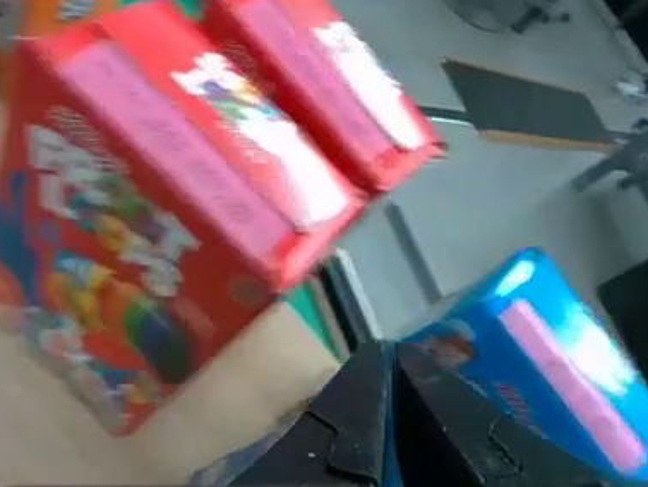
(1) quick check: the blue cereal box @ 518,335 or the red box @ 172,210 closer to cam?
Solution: The red box sits closer.
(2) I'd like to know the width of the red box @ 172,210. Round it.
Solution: 3 in or so.
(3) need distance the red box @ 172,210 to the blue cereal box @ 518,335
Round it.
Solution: Just about 4 in.
